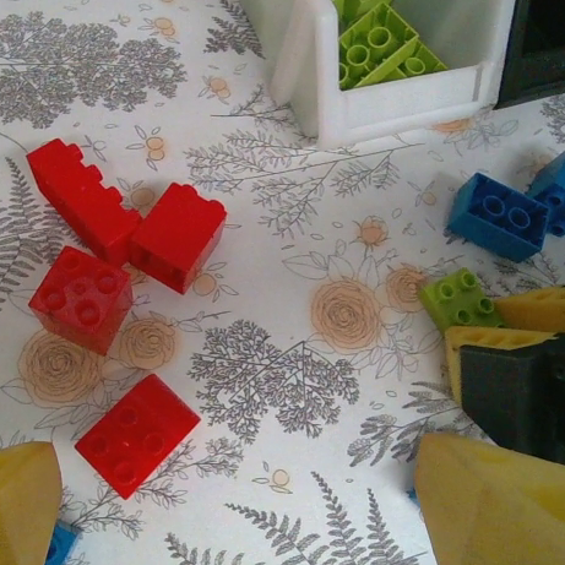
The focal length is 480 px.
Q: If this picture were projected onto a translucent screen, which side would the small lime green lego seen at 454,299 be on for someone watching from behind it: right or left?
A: Left.
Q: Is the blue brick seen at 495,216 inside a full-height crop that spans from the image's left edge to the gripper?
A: No.
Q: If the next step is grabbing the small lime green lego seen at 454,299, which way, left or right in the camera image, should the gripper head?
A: Right.
